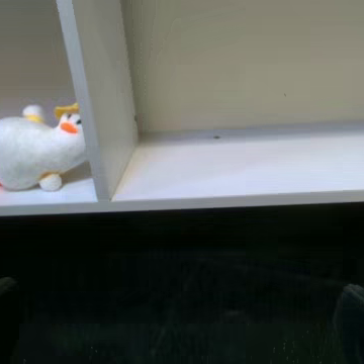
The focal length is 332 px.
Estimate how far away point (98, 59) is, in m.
0.309
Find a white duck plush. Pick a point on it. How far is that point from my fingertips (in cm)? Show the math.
Where the fingertips would meet: at (180, 286), depth ≈ 9.9 cm
White duck plush: at (35, 152), depth ≈ 32.7 cm
Forward = object depth − fingertip depth = 32.7 − 9.9 = 22.8 cm
Right of the fingertips ≈ -14.2 cm
Down from the fingertips ≈ -6.3 cm
Straight-line distance = √(forward² + right² + down²) = √(22.8² + (-14.2)² + (-6.3)²) = 27.6 cm
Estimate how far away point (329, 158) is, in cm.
36.6
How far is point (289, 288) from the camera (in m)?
0.318
